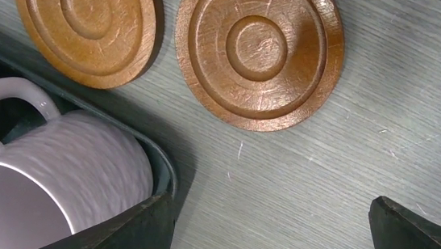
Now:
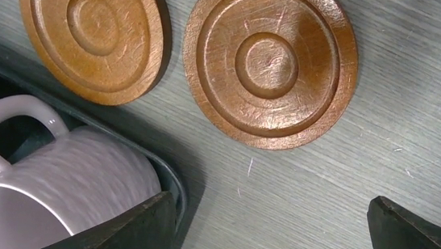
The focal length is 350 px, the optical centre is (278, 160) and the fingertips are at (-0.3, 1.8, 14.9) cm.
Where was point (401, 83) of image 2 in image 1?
[385, 66]
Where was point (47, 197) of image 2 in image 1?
[39, 174]
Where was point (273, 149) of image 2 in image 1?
[262, 131]
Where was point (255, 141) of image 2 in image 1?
[244, 124]
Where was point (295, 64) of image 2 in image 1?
[284, 47]
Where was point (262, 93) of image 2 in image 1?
[252, 75]
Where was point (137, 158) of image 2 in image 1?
[129, 141]
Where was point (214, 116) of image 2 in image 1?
[205, 98]
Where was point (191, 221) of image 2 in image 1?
[182, 206]
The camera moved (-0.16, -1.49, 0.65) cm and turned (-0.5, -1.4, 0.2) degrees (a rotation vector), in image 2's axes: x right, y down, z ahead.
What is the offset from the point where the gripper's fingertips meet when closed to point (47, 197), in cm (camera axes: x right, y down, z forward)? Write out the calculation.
Match in image 1: (39, 174)
Lens distortion: small
With the camera's turn undone = (39, 174) rotated by (0.5, 1.4, -0.2) degrees = (51, 172)
Disparity in y = 172 - 197 = -25 px
Pixels from centre = 172 - 160 = 12 px
Depth = (focal length * move down - pixels from centre * move ahead) / disparity = (350 * (-1.49) - 12 * 0.65) / (-25) = (-521.5 - 7.8) / (-25) = -529.3 / (-25) = 21.2 cm
Right of the camera ~ -14.2 cm
Down from the camera ~ 2.3 cm
Offset = (right, down, depth) - fingertips = (-14.2, 2.3, 21.2) - (-0.3, 1.8, 14.9) = (-13.9, 0.5, 6.3) cm
Between the fingers? no
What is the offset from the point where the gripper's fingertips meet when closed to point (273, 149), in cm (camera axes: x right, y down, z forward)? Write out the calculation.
Match in image 1: (262, 131)
Lens distortion: small
With the camera's turn undone = (262, 131) rotated by (0.5, 1.4, -0.2) degrees = (270, 128)
Disparity in y = 128 - 149 = -21 px
Pixels from centre = 128 - 160 = -32 px
Depth = (focal length * move down - pixels from centre * move ahead) / disparity = (350 * (-1.49) - (-32) * 0.65) / (-21) = (-521.5 - (-20.8)) / (-21) = -500.7 / (-21) = 23.8 cm
Right of the camera = (x - centre x) * depth / focal length = (273 - 278) * 23.8 / 350 = -0.3 cm
Down from the camera = (y - centre y) * depth / focal length = (149 - 160) * 23.8 / 350 = -0.7 cm
Offset = (right, down, depth) - fingertips = (-0.3, -0.7, 23.8) - (-0.3, 1.8, 14.9) = (0.0, -2.5, 8.9) cm
Between the fingers? no
